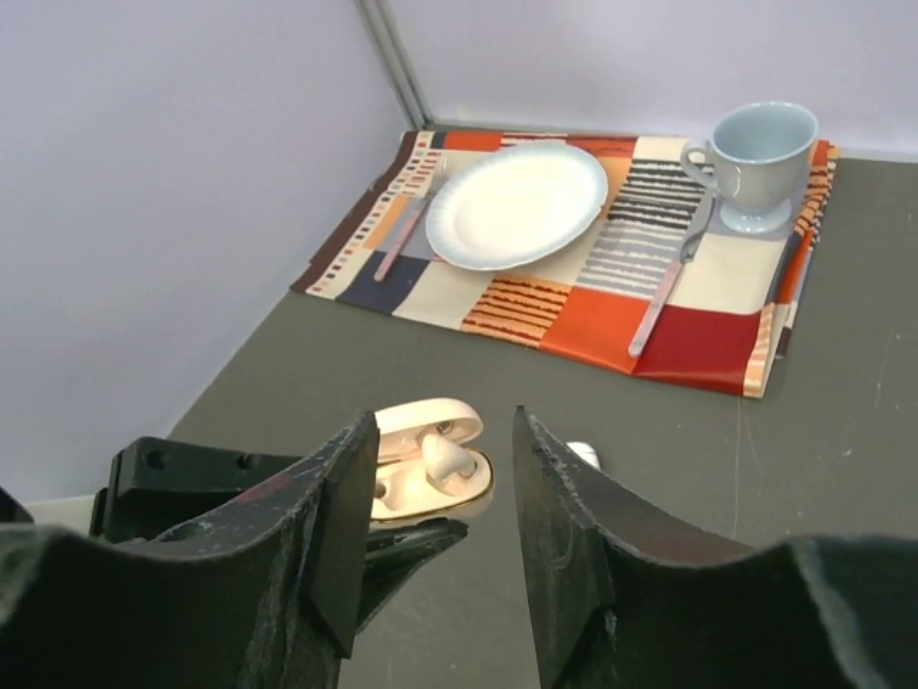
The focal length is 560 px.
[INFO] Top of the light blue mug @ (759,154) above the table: 3.8 in.
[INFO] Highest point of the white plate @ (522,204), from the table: 1.5 in.
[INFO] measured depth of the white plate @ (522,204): 26.0 in.
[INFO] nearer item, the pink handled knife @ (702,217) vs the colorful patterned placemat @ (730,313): The colorful patterned placemat.
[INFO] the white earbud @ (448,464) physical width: 0.8 in.
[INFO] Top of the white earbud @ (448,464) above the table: 10.6 in.
